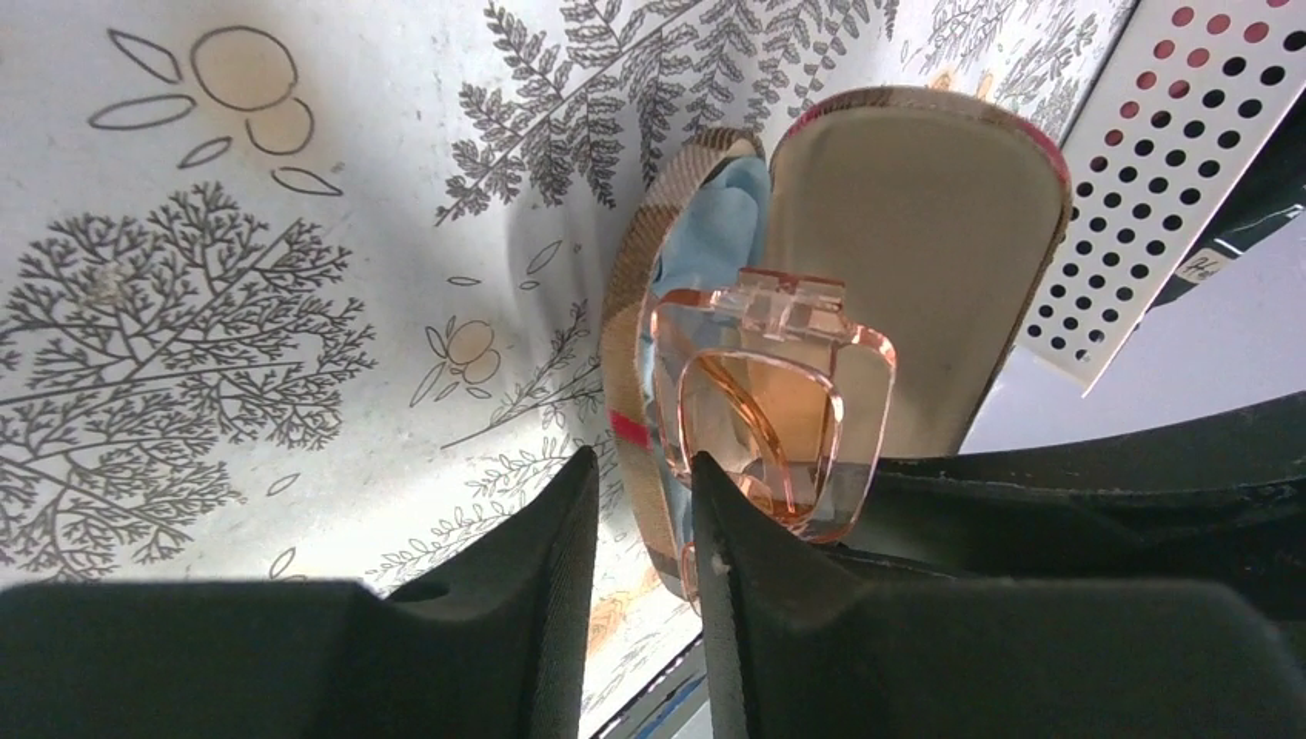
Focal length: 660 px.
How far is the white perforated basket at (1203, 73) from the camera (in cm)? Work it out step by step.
True size ≈ 8.4 cm
Edges: (1080, 115), (1215, 209)
Apparent size = √((1215 − 1080)² + (209 − 115)²) = 165 px
Distance = focal length × true size / apparent size = 660 × 8.4 / 165 = 33.6 cm
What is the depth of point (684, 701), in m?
0.421
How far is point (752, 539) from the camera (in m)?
0.093
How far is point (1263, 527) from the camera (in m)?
0.133
